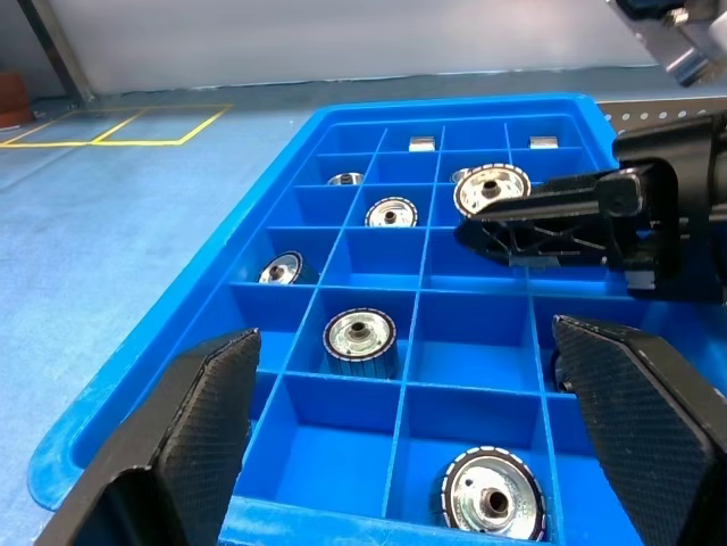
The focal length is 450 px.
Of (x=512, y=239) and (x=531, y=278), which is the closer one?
(x=512, y=239)

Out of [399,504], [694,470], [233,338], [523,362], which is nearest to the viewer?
[694,470]

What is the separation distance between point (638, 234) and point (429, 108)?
0.753 ft

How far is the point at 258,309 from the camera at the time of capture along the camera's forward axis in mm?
248

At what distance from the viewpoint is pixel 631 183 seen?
0.152 metres

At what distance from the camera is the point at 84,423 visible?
0.153 meters

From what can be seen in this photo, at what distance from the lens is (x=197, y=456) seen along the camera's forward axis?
0.069 m

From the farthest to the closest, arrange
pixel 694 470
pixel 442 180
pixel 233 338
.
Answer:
pixel 442 180
pixel 233 338
pixel 694 470

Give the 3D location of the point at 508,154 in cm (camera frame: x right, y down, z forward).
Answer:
(9.9, -8.4, 30.8)

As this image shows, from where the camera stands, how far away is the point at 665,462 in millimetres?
67

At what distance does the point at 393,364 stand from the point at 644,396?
0.157m

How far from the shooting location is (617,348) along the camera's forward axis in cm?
7.9

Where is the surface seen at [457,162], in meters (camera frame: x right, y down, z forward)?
(0.066, -0.081, 0.319)

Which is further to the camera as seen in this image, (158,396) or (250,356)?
(250,356)

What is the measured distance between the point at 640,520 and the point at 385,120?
0.349 metres

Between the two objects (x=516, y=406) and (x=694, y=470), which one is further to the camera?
(x=516, y=406)

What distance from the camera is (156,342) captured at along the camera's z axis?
0.615 ft

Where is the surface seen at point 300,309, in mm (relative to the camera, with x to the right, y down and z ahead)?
(-35, 18, 245)

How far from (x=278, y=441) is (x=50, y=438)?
8.3 centimetres

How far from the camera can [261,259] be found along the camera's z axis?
27.0 cm

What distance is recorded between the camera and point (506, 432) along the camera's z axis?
188mm

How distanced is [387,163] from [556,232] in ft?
0.567

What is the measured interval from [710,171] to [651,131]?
0.084 feet
